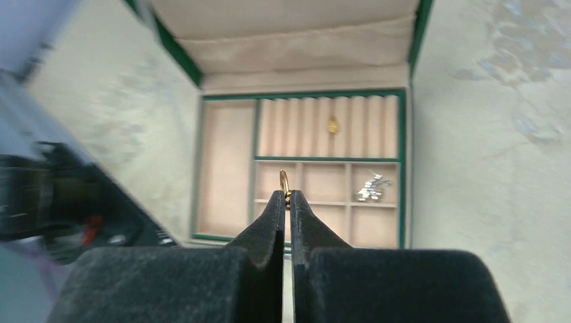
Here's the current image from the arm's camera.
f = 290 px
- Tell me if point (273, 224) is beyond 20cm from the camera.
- no
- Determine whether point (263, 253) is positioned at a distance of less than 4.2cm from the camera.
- no
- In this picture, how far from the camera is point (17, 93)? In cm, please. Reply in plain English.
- Point (17, 93) is at a depth of 47.5cm.
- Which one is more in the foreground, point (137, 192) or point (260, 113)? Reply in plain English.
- Looking at point (137, 192) and point (260, 113), what sits nearer the lens is point (260, 113).
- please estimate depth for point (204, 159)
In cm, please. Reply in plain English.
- The picture puts point (204, 159) at a depth of 32.8cm.
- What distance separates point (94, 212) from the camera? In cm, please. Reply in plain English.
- From the viewpoint of this photo, point (94, 212) is 39.9cm away.
